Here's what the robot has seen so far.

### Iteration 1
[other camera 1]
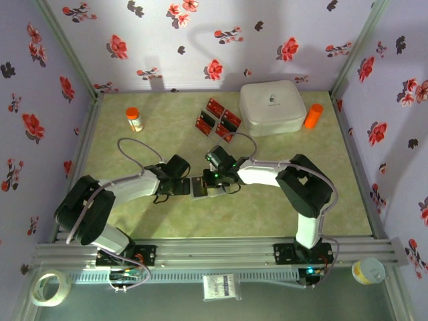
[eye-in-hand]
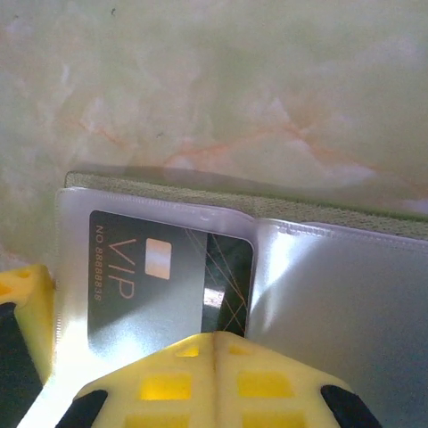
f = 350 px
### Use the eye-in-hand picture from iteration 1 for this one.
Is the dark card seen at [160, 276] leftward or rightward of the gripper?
Left


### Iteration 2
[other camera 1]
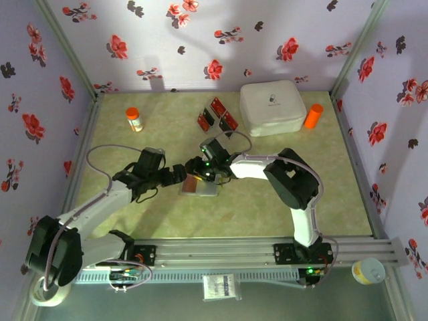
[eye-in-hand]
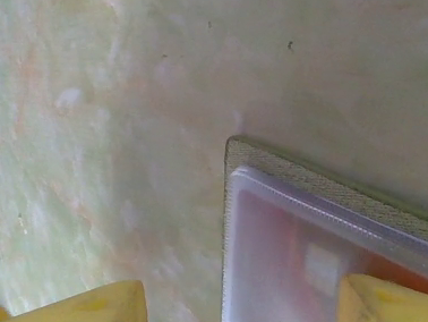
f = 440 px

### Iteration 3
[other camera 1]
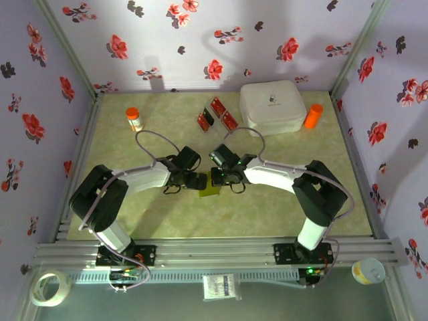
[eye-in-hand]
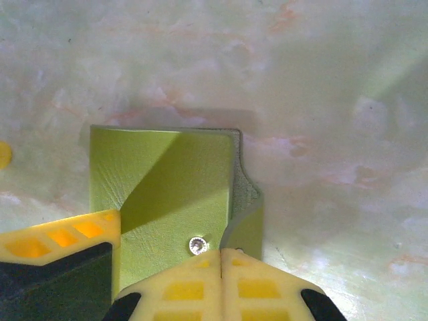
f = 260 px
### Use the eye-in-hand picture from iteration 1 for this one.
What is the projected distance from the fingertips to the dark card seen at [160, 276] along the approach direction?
About 17 millimeters

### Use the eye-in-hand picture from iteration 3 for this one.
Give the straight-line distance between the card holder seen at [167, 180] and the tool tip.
About 43 millimeters

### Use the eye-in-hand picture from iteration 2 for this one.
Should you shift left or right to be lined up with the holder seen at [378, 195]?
Right

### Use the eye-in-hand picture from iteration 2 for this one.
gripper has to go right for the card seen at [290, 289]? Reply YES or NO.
YES

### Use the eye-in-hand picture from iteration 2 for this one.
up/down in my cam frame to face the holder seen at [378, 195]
Up

